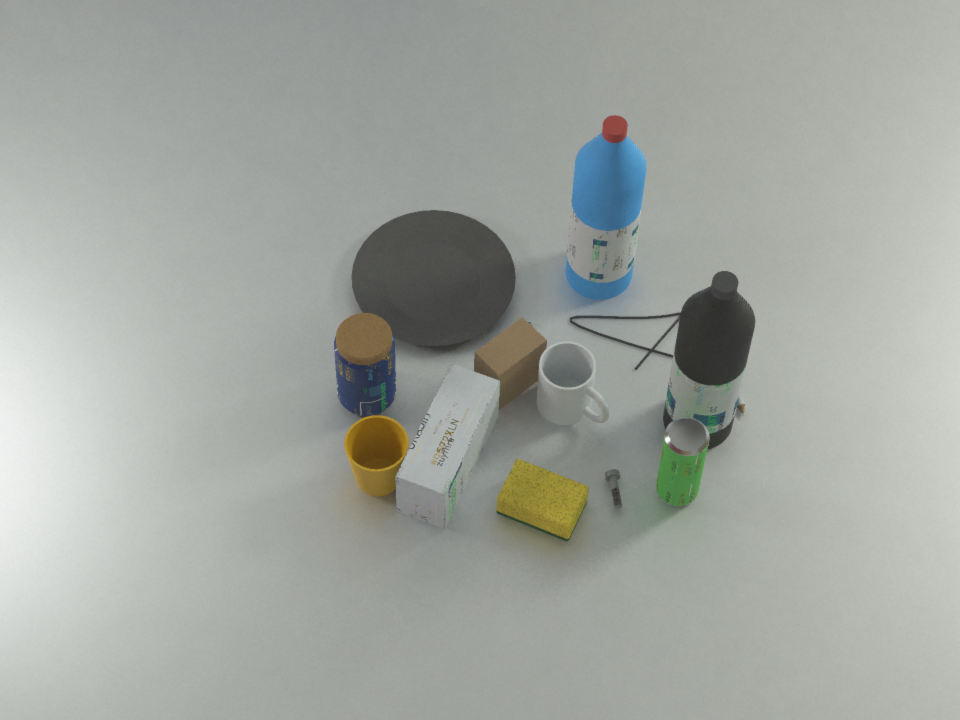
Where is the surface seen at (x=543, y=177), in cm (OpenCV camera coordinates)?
(8.6, -24.6, 298.2)

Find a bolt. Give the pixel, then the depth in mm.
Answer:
[613,481], 2719 mm

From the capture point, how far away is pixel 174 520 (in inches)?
106.14

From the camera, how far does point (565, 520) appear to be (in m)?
2.66

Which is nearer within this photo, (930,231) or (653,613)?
(653,613)

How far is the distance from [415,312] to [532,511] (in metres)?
0.34

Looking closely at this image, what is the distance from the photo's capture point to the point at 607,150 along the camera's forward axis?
8.707ft

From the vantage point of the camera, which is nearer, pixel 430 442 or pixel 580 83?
pixel 430 442

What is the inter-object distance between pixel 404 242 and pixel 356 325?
0.25 meters

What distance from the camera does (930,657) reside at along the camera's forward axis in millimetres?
2617

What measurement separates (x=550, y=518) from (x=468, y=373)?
206mm

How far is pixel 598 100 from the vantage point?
10.018ft

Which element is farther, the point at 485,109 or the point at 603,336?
the point at 485,109

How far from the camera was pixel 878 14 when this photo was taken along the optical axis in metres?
3.15

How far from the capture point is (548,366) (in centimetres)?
277.0

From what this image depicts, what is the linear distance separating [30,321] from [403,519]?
56.2 centimetres

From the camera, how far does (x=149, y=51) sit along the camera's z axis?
308.6 cm

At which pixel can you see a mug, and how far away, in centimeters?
[568,385], 280.3 centimeters

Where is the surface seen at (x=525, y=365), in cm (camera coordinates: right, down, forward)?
(5.7, 0.7, 274.8)
